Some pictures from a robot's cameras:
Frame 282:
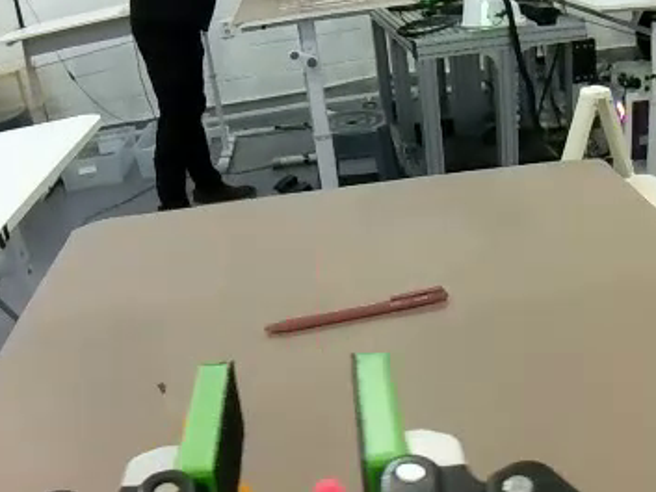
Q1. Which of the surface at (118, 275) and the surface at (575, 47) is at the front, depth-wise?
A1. The surface at (118, 275).

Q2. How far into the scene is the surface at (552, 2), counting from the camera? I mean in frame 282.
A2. Approx. 7.3 feet.

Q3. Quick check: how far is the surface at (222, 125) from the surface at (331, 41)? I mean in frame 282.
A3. Approx. 2.8 feet.

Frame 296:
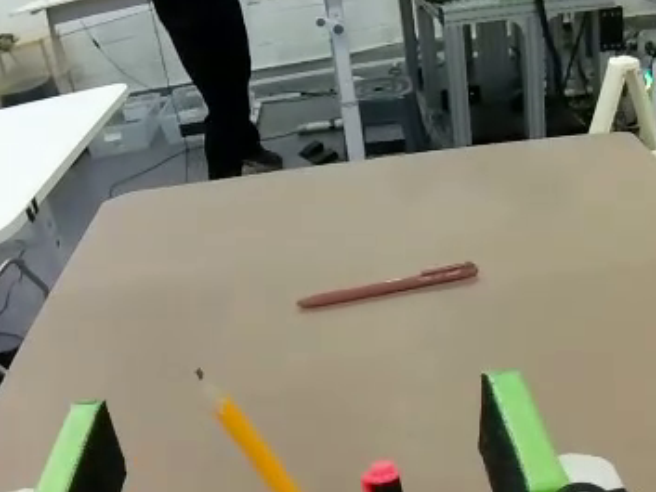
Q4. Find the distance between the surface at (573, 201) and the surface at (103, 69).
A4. Approx. 12.3 feet.

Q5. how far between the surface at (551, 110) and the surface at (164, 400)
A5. Approx. 7.6 feet.

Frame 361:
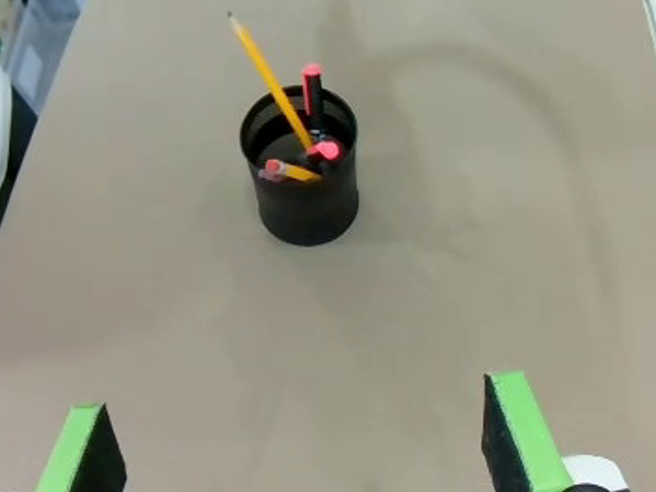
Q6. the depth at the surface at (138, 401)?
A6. Approx. 1.6 feet.

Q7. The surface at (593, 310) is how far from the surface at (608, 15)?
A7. Approx. 1.1 feet.

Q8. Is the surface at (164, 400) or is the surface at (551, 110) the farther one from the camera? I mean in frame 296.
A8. The surface at (551, 110).

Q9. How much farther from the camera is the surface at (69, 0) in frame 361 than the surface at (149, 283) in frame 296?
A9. 4.0 feet.

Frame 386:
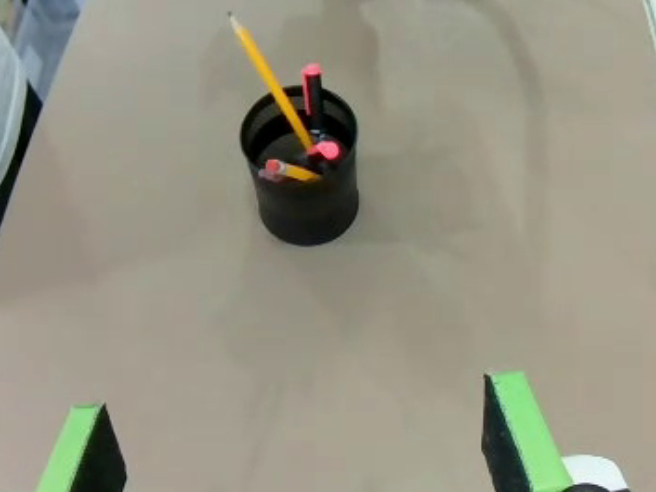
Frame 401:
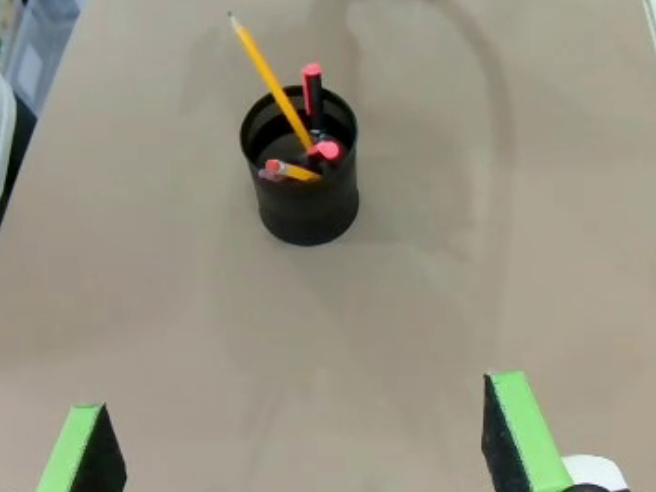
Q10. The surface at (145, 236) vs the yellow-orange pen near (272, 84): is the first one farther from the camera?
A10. Yes.

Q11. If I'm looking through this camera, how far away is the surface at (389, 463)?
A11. Approx. 1.5 feet.

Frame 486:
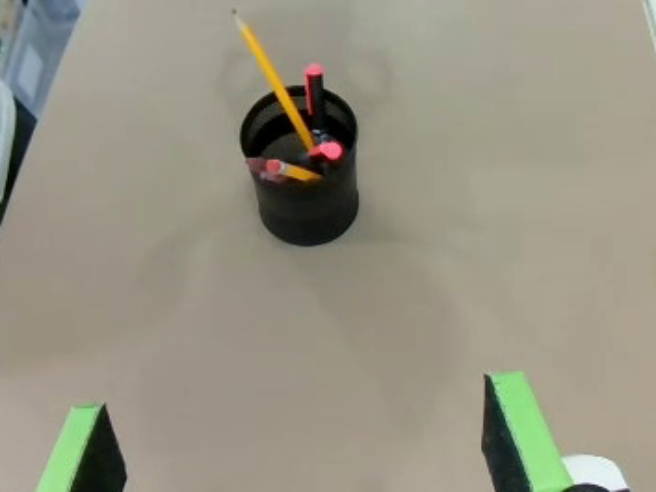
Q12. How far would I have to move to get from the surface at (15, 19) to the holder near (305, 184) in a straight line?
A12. Approx. 5.6 feet.

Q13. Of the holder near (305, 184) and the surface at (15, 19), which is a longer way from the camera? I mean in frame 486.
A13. The surface at (15, 19).

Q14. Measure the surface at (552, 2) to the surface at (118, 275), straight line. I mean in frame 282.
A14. Approx. 6.9 feet.

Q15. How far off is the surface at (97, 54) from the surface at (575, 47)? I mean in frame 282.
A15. Approx. 9.0 feet.

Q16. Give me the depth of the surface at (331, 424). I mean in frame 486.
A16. Approx. 1.6 feet.

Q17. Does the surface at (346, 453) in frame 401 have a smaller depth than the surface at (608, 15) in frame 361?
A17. Yes.

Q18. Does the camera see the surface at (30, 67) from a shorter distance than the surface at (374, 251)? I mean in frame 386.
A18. No.

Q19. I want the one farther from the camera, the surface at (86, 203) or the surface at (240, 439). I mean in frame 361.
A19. The surface at (86, 203).

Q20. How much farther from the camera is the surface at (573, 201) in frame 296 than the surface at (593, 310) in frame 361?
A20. 0.3 feet.

